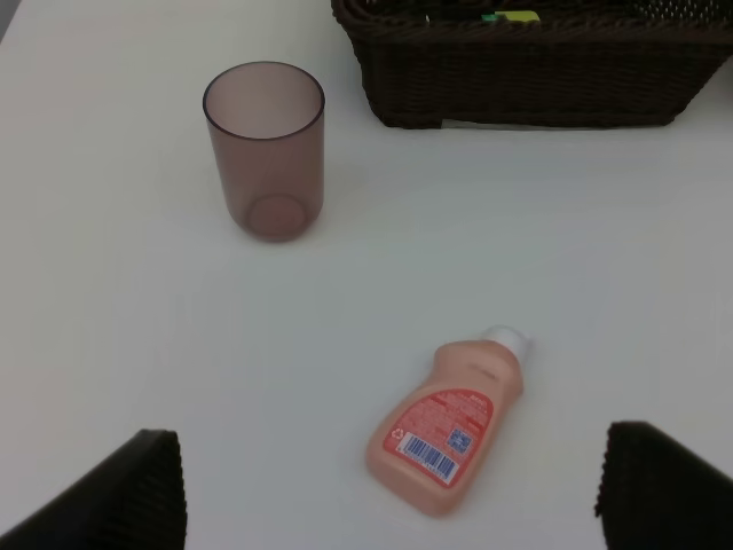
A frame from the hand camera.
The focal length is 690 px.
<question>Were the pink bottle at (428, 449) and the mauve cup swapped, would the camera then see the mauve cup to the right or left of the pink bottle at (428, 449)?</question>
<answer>right</answer>
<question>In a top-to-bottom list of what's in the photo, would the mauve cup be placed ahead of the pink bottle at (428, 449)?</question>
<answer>yes</answer>
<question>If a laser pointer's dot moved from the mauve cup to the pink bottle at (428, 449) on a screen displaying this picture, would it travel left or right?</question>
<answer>right</answer>
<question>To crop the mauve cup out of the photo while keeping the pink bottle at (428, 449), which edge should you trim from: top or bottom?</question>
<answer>top</answer>
